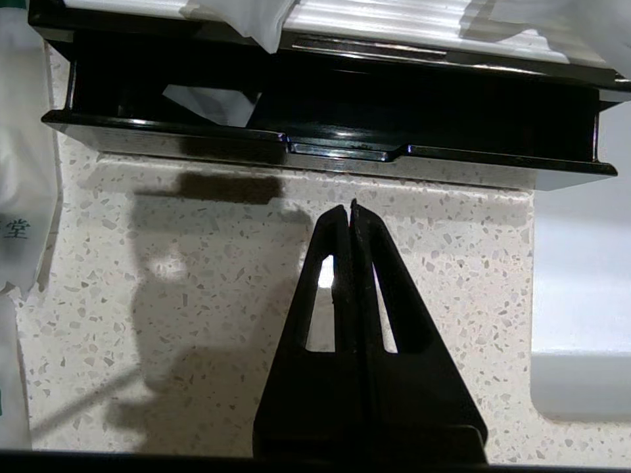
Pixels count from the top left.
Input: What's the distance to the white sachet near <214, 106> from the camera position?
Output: It's 19.3 centimeters away.
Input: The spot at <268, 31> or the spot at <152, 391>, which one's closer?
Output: The spot at <268, 31> is in front.
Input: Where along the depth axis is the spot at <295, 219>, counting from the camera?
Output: Roughly 20.8 centimeters from the viewpoint.
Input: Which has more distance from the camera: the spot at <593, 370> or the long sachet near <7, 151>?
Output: Farther: the spot at <593, 370>
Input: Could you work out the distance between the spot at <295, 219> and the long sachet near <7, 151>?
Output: Around 13.1 centimeters.
